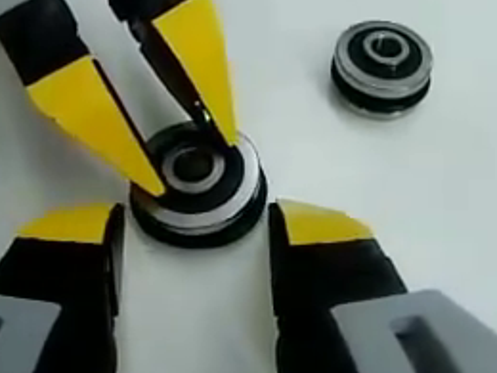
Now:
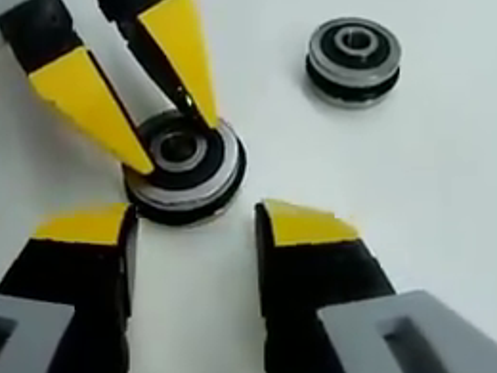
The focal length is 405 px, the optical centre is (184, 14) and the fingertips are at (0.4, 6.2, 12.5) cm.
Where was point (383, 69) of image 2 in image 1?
[413, 80]
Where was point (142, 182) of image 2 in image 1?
[152, 204]
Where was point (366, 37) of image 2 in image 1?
[396, 43]
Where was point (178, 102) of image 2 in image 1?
[194, 115]
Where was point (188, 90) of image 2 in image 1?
[205, 105]
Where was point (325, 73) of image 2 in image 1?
[352, 82]
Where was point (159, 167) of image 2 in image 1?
[172, 187]
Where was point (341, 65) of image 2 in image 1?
[369, 74]
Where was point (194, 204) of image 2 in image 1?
[210, 228]
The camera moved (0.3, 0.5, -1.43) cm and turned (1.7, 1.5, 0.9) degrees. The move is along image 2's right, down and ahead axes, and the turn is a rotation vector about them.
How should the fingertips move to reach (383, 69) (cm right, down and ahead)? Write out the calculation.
Match in image 1: (413, 80)
Lens distortion: too large to triangulate
Depth ≈ 15.3 cm
Right of the camera ≈ 8.3 cm
Down from the camera ≈ 2.3 cm
Offset = (right, down, depth) - fingertips = (8.3, 2.3, 15.3) - (0.4, 6.2, 12.5) = (7.9, -3.9, 2.8) cm
Between the fingers? no
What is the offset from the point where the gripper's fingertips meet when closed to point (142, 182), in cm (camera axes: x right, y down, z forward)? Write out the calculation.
Match in image 1: (152, 204)
Lens distortion: noticeable, but triangulation still works here
With the camera's turn undone = (152, 204) rotated by (-1.7, -1.5, -0.9) degrees = (144, 220)
Parallax in y = 220 - 182 = 38 px
Pixels from centre = 220 - 14 = 206 px
Depth = (focal length * move down - pixels from centre * move ahead) / parallax = (405 * 0.5 - 206 * (-1.43)) / 38 = (202.5 - (-294.58)) / 38 = 497.08 / 38 = 13.1 cm
Right of the camera ≈ -1.4 cm
Down from the camera ≈ 5.8 cm
Offset = (right, down, depth) - fingertips = (-1.4, 5.8, 13.1) - (0.4, 6.2, 12.5) = (-1.8, -0.4, 0.6) cm
Between the fingers? maybe
